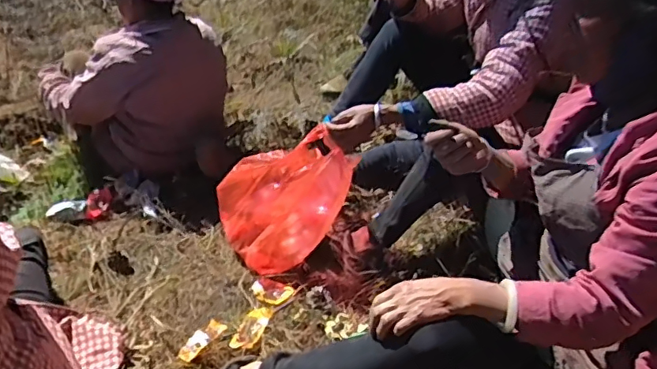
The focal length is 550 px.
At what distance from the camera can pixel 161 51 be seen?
1495 millimetres

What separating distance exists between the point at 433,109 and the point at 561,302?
536 mm

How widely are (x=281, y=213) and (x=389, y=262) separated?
0.301m

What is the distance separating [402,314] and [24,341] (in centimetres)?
60.0

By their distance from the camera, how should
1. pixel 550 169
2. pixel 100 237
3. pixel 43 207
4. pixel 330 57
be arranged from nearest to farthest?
pixel 550 169, pixel 100 237, pixel 43 207, pixel 330 57

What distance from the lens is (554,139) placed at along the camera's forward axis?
0.920m

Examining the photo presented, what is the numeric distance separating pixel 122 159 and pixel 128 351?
68.4cm

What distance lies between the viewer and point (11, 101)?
7.747 feet

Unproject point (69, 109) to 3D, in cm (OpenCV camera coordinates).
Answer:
(-74.6, -21.8, 157.7)

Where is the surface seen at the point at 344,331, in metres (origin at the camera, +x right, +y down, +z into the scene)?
(0.036, 0.323, 1.200)

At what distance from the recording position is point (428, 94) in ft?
3.916

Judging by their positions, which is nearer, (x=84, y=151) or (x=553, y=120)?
(x=553, y=120)

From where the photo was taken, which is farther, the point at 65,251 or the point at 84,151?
the point at 84,151

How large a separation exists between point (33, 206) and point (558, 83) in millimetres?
1492

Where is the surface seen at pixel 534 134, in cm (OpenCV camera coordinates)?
(38.1, -9.3, 100.8)

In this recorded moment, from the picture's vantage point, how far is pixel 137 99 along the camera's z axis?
1.502 m

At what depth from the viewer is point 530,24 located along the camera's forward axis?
1193 mm

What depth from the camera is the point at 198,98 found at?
5.186 feet

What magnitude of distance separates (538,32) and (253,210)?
0.789 metres

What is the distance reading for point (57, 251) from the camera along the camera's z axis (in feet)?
4.800

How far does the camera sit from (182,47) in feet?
5.122

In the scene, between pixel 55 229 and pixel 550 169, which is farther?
pixel 55 229

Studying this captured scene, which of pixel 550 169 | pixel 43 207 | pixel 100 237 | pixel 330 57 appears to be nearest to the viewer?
pixel 550 169
